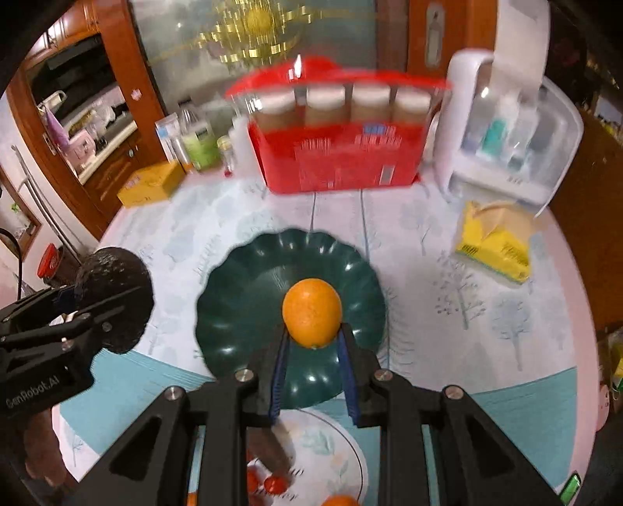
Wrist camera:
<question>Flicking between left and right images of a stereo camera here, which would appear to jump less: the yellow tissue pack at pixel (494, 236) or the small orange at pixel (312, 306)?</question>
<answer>The yellow tissue pack.</answer>
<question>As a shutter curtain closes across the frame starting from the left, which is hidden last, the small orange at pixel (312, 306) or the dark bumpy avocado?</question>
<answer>The small orange.</answer>
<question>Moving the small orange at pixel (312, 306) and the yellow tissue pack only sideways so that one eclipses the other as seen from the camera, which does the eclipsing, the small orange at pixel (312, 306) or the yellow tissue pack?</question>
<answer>The small orange.</answer>
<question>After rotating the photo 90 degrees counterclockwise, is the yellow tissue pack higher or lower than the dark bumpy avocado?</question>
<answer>Higher.</answer>
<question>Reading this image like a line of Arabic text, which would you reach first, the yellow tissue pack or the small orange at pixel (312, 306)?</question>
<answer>The yellow tissue pack.</answer>
